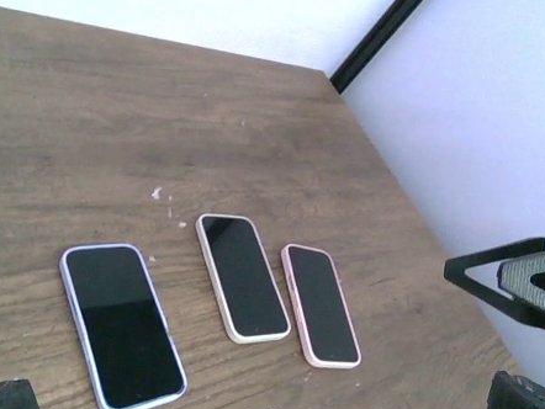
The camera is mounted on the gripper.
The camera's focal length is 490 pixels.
Quick question, how long is the phone @ [137, 375]? -> approximately 15.1 centimetres
Please work out how wide the phone @ [137, 375] is. -> approximately 7.5 centimetres
Distance of the phone @ [137, 375] from the lens? -> approximately 39.4 centimetres
